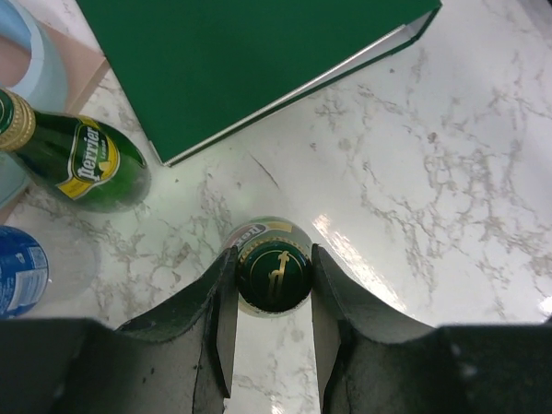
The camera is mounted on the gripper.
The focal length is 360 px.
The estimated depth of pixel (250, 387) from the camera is 5.5 cm.
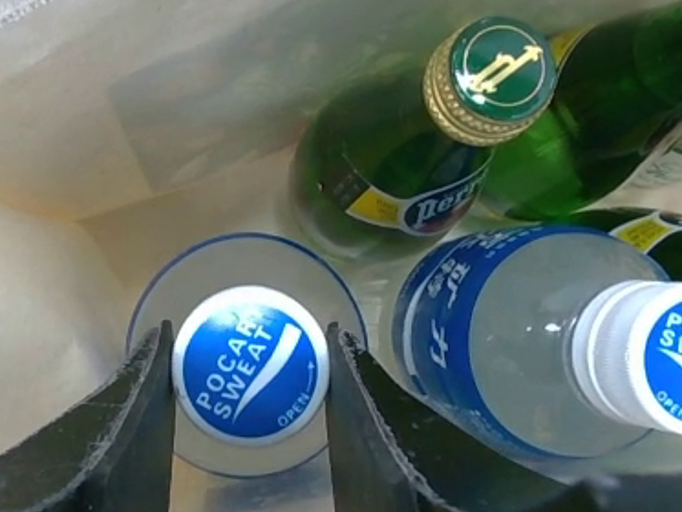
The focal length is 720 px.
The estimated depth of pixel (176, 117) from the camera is 23.1 cm.
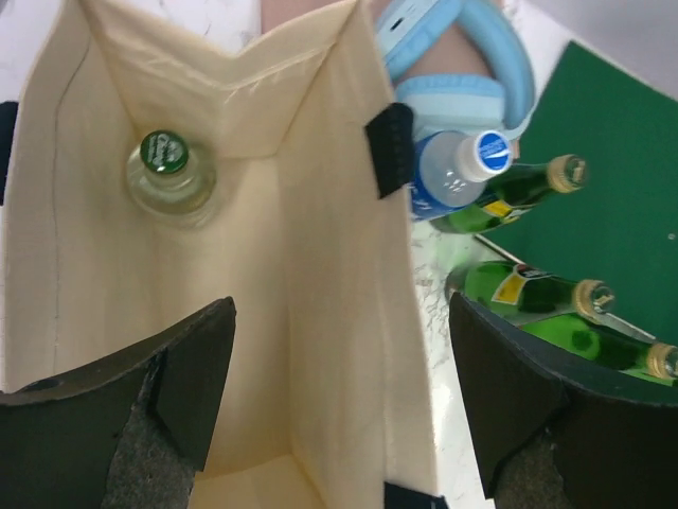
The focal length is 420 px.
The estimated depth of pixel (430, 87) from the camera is 37.2 cm.
